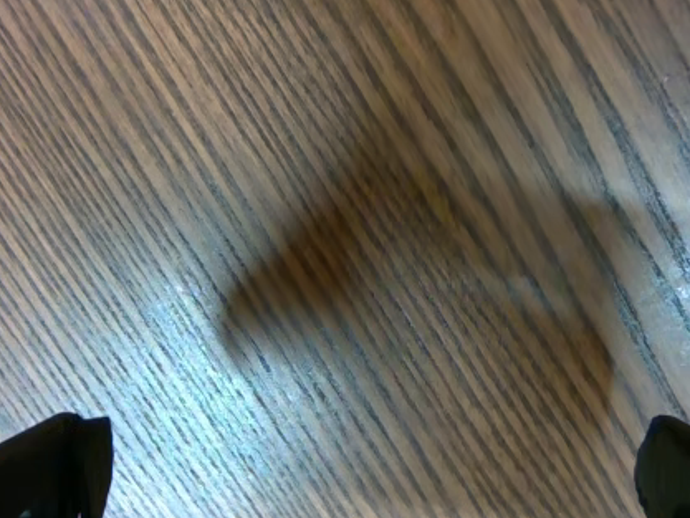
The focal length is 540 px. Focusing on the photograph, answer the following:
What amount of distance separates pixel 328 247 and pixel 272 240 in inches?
0.48

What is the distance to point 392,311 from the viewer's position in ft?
0.375

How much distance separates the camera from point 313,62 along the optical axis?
0.344 ft

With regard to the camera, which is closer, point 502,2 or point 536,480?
point 502,2

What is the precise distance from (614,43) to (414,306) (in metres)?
0.062

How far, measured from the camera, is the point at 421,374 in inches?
4.59

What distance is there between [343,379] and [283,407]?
0.053 feet

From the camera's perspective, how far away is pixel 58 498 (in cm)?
8.5

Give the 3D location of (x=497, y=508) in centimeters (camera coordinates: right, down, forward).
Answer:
(3.5, 5.7, 12.1)

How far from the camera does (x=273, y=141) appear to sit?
0.110m

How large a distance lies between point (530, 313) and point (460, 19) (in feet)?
0.194

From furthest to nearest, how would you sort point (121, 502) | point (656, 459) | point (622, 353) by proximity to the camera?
point (121, 502) → point (622, 353) → point (656, 459)

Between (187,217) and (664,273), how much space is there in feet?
0.322

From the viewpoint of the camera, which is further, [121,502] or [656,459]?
[121,502]

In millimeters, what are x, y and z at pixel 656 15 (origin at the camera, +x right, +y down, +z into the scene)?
(55, -43, 93)

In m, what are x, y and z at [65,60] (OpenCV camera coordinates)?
(-0.059, -0.042, 0.113)

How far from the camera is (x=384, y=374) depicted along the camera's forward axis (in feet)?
0.388

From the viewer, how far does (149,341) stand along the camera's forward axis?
126 mm

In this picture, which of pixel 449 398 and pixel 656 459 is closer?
pixel 656 459

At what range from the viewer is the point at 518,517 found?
12.1 centimetres

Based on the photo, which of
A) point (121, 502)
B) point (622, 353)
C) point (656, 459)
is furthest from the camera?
point (121, 502)

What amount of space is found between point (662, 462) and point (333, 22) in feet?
0.317

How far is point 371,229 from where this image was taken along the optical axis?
4.37 inches
